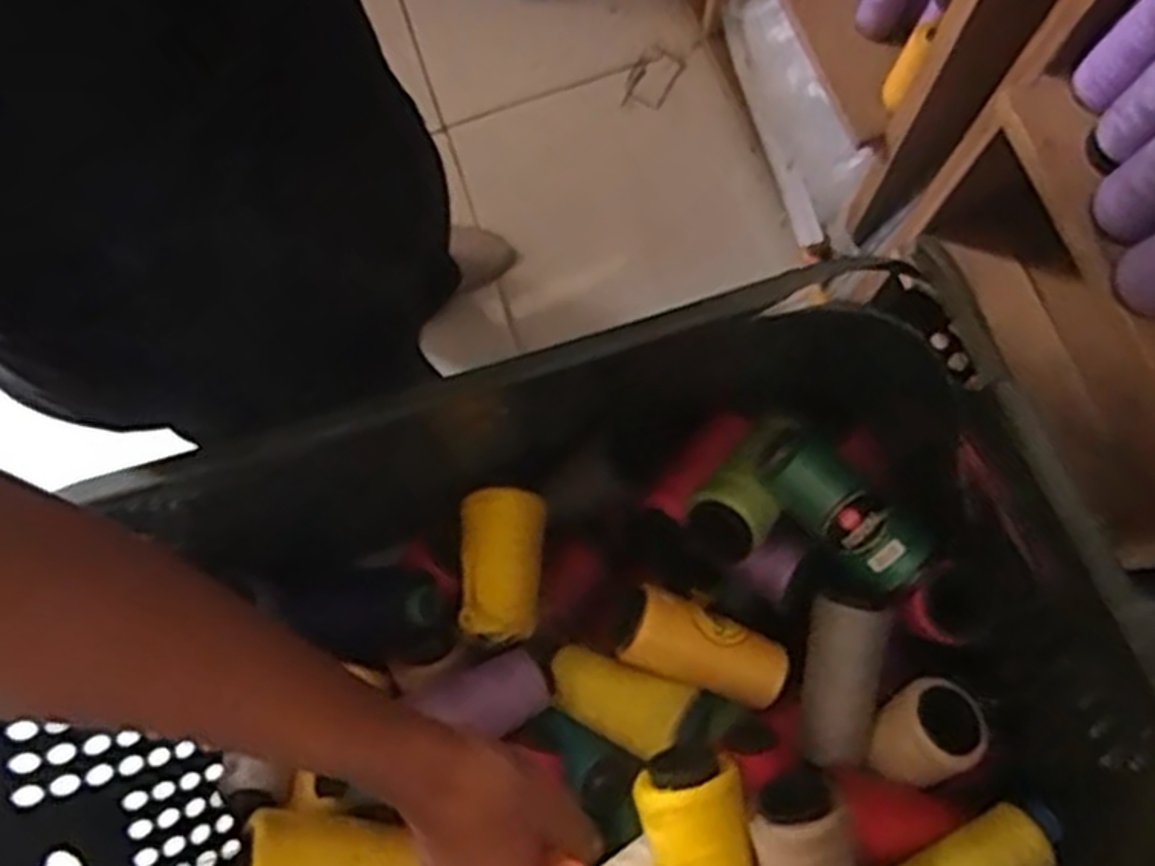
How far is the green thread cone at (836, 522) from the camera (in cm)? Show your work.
Opposite edges: (768, 443), (918, 584)
True size ≈ 12.6 cm
Apparent size = √((918 − 768)² + (584 − 443)²) = 206 px
Focal length ≈ 1040 px
Distance = focal length × true size ÷ apparent size = 1040 × 12.6 ÷ 206 = 63.6 cm
